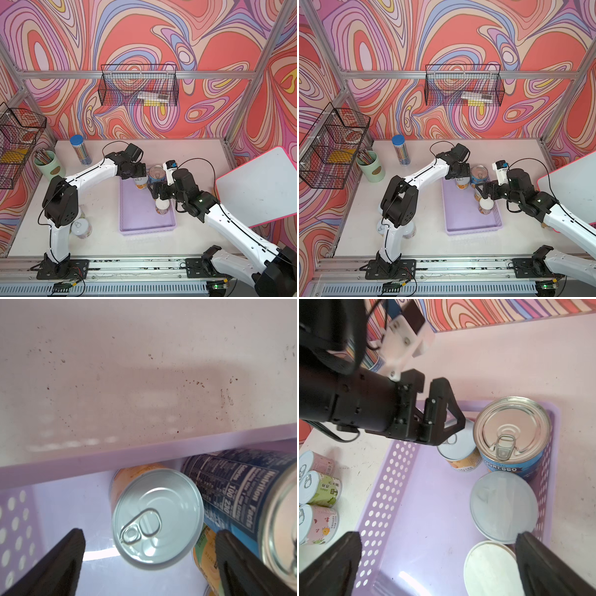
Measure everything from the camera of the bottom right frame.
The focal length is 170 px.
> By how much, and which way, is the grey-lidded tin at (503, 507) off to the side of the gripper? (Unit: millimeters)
Right by 72mm.
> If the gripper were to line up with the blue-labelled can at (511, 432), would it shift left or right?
Right.
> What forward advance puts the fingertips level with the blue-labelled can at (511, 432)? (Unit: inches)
5.0in.
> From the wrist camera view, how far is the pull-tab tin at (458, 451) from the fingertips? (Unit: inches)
7.3in.
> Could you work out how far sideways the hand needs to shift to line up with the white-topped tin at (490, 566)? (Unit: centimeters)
Right by 5.5cm.
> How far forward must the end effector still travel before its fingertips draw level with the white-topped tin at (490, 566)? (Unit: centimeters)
5.0cm.
